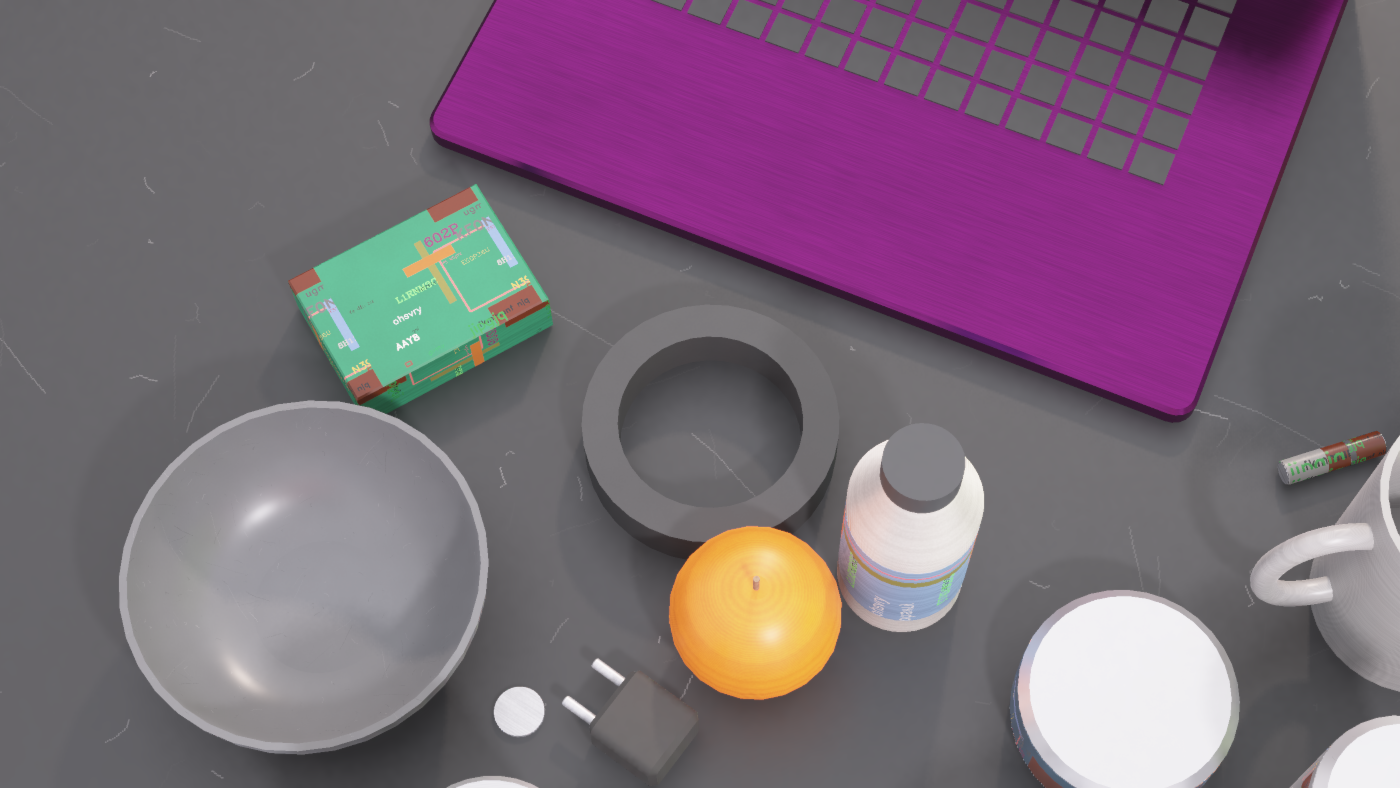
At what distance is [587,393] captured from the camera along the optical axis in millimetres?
920

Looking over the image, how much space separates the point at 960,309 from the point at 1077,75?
128 mm

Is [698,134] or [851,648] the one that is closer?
[851,648]

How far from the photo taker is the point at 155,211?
98.4cm

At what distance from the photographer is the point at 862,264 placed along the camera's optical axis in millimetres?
956

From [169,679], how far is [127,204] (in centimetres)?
23.4

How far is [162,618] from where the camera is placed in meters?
0.883

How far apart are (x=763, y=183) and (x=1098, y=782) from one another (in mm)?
297

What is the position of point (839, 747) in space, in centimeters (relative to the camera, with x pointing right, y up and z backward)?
(5.5, -14.0, -88.5)

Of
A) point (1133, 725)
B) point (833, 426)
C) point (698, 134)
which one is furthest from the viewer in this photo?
point (698, 134)

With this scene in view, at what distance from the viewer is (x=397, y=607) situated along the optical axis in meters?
0.905

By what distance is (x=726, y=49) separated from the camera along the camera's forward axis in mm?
1000

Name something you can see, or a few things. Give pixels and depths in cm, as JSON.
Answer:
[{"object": "mug", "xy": [1350, 577], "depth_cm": 85.3}, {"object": "coin", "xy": [519, 711], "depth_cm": 89.0}]

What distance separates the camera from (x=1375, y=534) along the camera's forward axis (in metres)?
0.817

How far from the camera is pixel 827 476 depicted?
0.911 metres

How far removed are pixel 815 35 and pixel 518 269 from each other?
178 mm

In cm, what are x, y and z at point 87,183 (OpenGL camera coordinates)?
(-27.1, 9.3, -99.0)

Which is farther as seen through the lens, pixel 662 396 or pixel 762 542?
pixel 662 396
